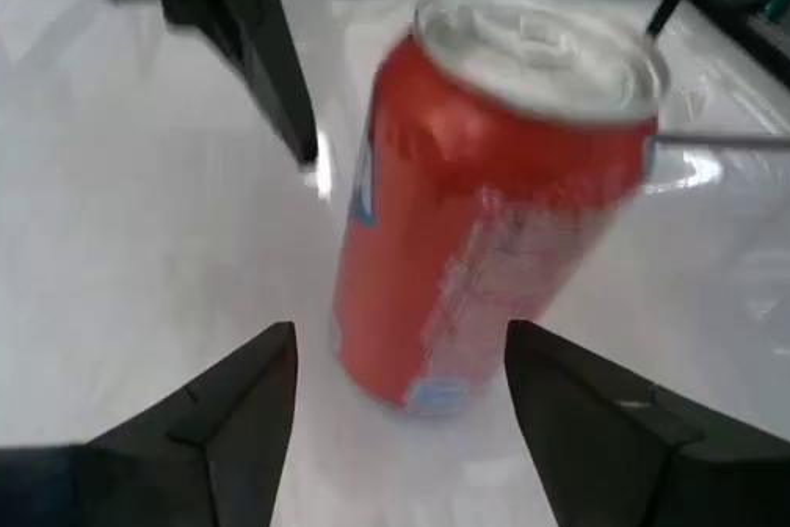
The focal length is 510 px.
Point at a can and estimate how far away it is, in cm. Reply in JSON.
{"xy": [519, 88], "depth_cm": 9.4}
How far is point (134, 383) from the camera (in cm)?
17.1
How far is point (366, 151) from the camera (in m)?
0.117
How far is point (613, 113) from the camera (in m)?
0.093
